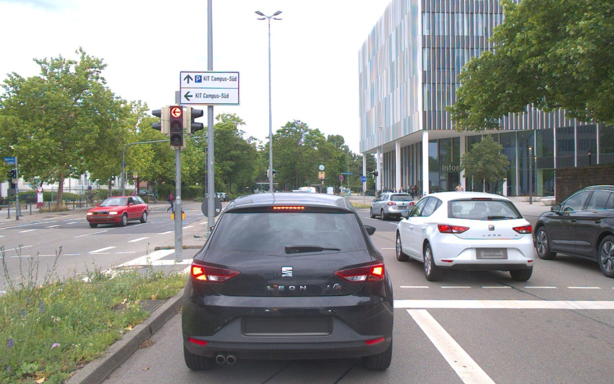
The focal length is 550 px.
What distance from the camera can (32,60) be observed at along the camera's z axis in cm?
4304

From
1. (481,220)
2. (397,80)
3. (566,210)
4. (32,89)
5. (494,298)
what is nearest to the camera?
(494,298)

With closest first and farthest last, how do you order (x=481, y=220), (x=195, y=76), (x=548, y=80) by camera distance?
(x=481, y=220) → (x=195, y=76) → (x=548, y=80)

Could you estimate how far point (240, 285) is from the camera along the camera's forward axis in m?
4.11

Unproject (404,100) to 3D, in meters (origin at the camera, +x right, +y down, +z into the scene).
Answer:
(12.99, -11.66, 73.04)

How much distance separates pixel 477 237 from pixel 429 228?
1474mm

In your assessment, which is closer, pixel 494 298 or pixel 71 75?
pixel 494 298

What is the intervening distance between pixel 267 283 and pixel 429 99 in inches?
2554

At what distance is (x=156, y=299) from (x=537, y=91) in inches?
821

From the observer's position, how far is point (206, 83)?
15985 mm

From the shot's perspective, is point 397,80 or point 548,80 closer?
point 548,80

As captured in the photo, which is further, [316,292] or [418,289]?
[418,289]

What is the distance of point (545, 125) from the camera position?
66036mm

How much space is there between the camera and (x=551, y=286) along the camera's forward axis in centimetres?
870

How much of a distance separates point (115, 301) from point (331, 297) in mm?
3523

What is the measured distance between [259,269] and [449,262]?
4869 mm

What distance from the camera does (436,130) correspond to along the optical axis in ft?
221

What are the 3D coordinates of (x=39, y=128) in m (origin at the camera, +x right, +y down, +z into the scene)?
(-20.13, -4.57, 41.89)

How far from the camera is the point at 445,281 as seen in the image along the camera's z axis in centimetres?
849

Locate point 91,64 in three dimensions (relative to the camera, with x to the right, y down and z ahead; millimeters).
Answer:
(-17646, -9974, 45331)

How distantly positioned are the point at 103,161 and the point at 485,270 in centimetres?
5366

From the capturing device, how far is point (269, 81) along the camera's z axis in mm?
42323

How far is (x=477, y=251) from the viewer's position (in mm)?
8039
